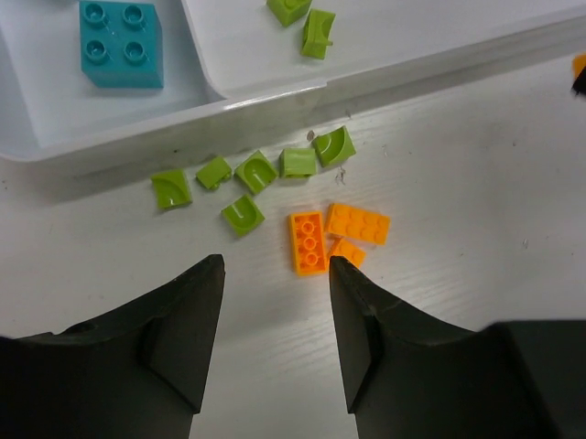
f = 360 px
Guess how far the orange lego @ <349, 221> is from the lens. approximately 187 mm
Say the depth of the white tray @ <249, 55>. approximately 183 mm
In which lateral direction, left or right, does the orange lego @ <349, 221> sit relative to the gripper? right
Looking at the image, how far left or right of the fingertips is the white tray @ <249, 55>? 17 mm left
